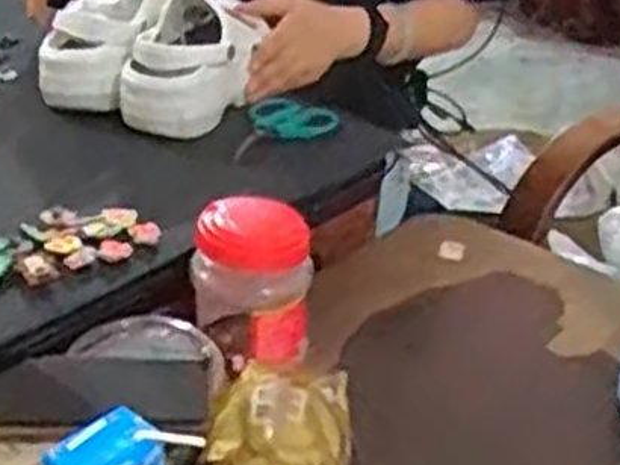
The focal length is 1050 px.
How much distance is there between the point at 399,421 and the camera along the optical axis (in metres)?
0.814

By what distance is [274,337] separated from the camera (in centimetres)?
81.3

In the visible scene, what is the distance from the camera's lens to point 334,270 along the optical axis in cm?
101.4

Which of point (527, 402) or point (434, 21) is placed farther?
point (434, 21)

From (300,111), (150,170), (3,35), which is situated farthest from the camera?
(3,35)

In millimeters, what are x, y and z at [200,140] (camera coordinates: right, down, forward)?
(-106, -89, 1006)

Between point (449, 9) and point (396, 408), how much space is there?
593 mm

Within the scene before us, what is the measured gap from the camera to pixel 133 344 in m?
0.778

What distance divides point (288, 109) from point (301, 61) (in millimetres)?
83

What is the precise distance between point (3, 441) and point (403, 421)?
0.303 metres

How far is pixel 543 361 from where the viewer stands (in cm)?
92.3

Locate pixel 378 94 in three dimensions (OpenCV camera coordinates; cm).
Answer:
(8.1, -16.2, 124.4)

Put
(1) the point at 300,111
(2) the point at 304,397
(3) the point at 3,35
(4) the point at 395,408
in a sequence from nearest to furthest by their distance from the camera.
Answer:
(2) the point at 304,397, (4) the point at 395,408, (1) the point at 300,111, (3) the point at 3,35

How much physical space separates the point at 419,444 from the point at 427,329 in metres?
0.163

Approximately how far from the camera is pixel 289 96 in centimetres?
111.5

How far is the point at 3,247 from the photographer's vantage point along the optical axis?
802 millimetres

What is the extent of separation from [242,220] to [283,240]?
0.123 feet

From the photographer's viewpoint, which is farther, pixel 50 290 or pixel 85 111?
pixel 85 111

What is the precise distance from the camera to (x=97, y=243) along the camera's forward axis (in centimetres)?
82.1

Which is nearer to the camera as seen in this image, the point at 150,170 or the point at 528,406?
the point at 528,406

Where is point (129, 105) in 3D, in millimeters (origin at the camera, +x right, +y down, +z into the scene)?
(-175, -123, 1002)

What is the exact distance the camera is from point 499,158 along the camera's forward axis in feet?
5.968

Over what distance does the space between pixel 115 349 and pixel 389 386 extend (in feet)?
0.730
